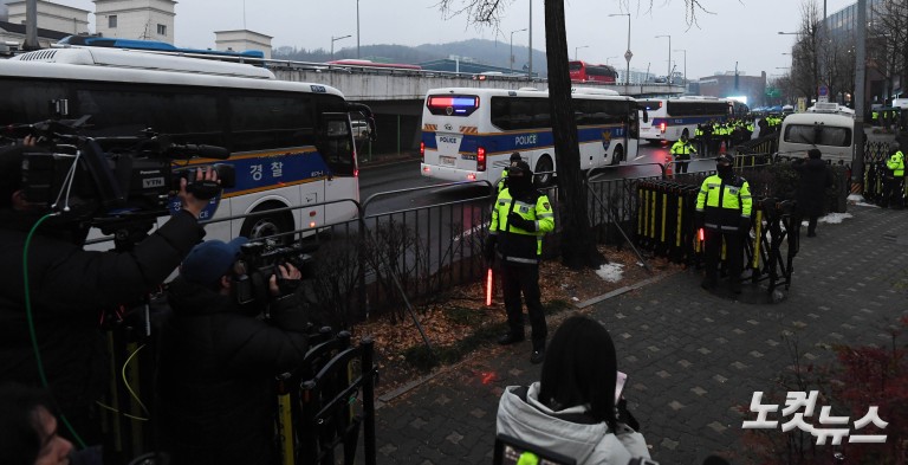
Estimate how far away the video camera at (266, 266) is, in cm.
277.3
